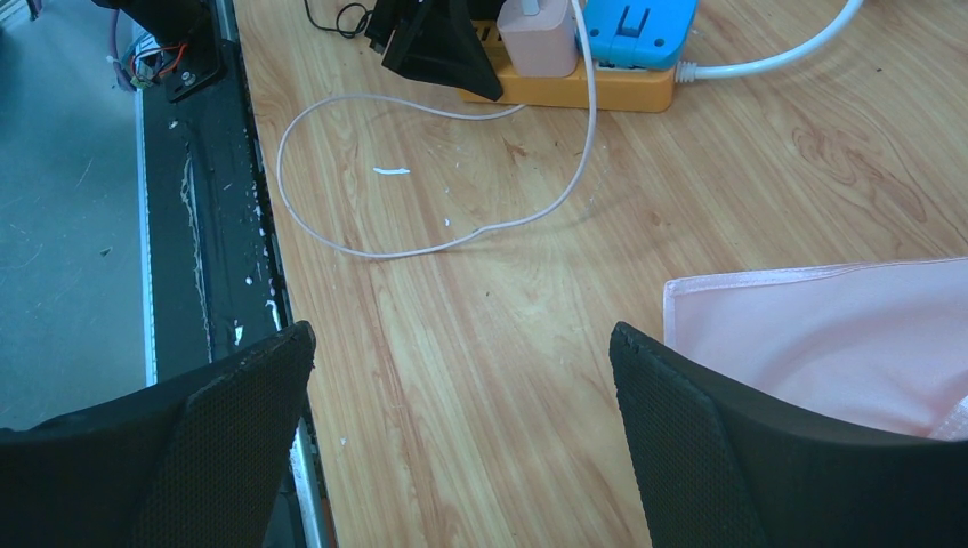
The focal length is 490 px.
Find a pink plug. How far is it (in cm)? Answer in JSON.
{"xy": [537, 27], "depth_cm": 29.0}
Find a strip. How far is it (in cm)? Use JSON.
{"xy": [571, 89], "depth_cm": 33.3}
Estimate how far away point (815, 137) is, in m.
0.29
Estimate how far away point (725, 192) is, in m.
0.29
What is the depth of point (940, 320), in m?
0.23
